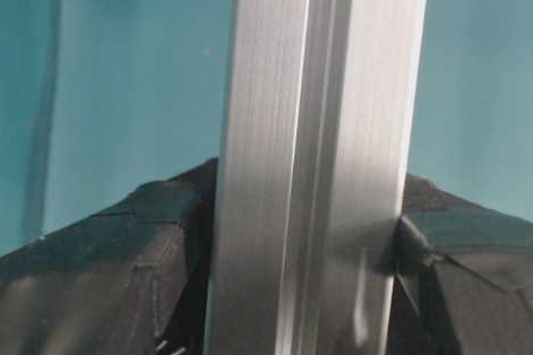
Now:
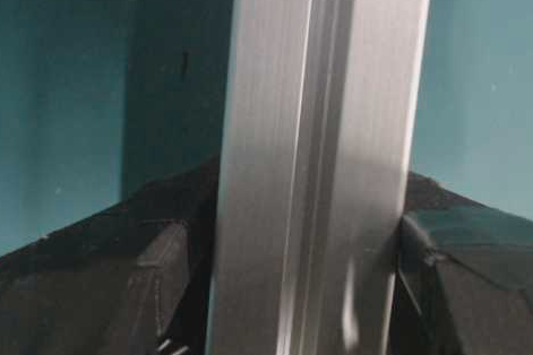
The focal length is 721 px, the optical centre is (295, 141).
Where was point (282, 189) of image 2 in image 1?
moved
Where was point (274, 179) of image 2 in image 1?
moved
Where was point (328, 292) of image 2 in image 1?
moved
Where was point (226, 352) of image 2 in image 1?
moved
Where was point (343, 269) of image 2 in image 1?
moved
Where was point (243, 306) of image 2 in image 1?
moved
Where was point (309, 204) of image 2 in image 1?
moved
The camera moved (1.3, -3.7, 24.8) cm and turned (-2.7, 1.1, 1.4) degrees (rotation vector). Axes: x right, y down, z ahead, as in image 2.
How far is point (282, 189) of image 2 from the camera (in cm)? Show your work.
In image 1: it moved, so can't triangulate
Depth: about 11.3 cm
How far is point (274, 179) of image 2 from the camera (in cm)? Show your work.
In image 1: it moved, so can't triangulate
Depth: about 11.3 cm
